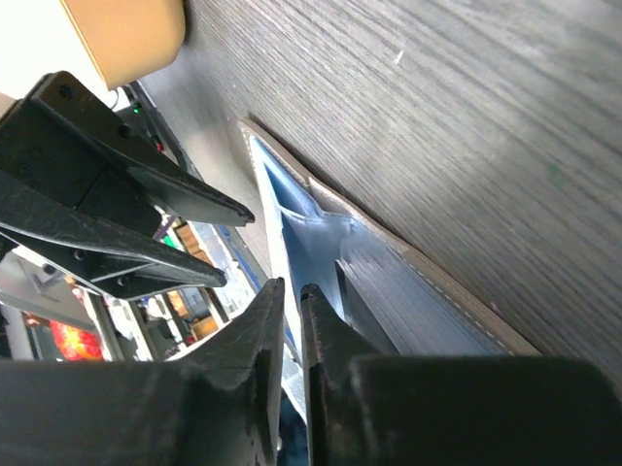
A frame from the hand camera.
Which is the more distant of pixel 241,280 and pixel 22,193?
pixel 241,280
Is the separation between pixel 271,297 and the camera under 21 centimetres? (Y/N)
Y
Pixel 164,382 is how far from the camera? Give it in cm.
3.9
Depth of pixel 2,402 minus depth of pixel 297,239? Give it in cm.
-11.0
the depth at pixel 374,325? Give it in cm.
12.5
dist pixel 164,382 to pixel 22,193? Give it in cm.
19.0
